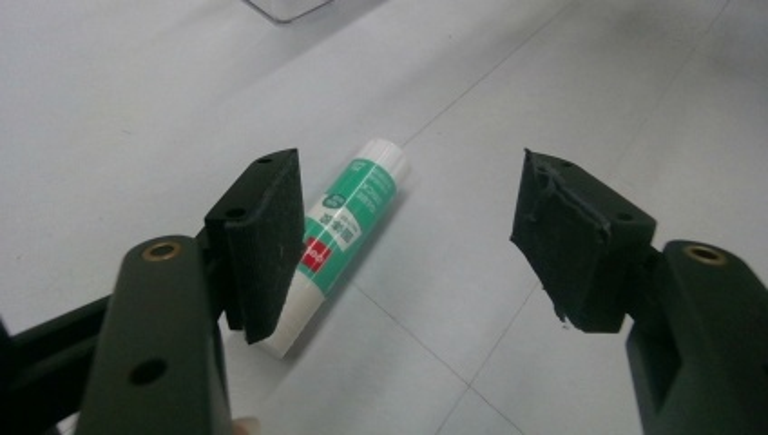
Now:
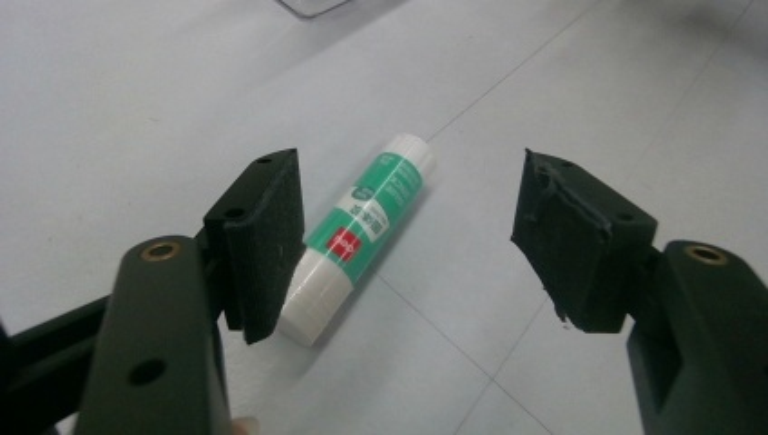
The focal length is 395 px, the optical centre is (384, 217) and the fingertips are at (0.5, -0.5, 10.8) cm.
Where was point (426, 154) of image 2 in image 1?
[399, 159]
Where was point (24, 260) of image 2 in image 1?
out of view
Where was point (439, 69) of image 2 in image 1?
[416, 71]
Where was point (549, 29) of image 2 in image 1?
[528, 27]
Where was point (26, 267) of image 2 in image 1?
out of view
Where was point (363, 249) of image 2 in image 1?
[334, 258]
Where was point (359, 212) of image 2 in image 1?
[329, 221]
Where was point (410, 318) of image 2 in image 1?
[385, 325]
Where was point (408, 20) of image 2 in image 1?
[386, 22]
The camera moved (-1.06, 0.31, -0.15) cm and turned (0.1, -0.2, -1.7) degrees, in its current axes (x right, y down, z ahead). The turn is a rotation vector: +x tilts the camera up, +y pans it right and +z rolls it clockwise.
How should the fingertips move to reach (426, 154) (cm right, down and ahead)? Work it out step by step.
Match in image 1: (399, 159)
Lens distortion: small
With the camera's turn undone = (399, 159) rotated by (-0.1, 0.2, 1.7) degrees = (402, 160)
Disparity in x = 402 - 426 = -24 px
Pixels from centre = 402 - 384 = 18 px
Depth = (focal length · move right - pixels from centre · move ahead) / disparity = (395 · (-1.06) - 18 · (-0.15)) / (-24) = (-418.7 - (-2.7)) / (-24) = -416 / (-24) = 17.3 cm
Right of the camera = (x - centre x) · depth / focal length = (426 - 384) · 17.3 / 395 = 1.8 cm
Down from the camera = (y - centre y) · depth / focal length = (154 - 217) · 17.3 / 395 = -2.8 cm
Offset = (right, down, depth) - fingertips = (1.8, -2.8, 17.3) - (0.5, -0.5, 10.8) = (1.3, -2.3, 6.5) cm
Between the fingers? no
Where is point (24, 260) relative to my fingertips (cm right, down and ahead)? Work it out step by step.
Match in image 1: out of view, so can't triangulate
Estimated depth ≈ 14.7 cm
Right of the camera ≈ -13.6 cm
Down from the camera ≈ 1.6 cm
Offset = (right, down, depth) - fingertips = (-13.6, 1.6, 14.7) - (0.5, -0.5, 10.8) = (-14.1, 2.1, 3.9) cm
Between the fingers? no
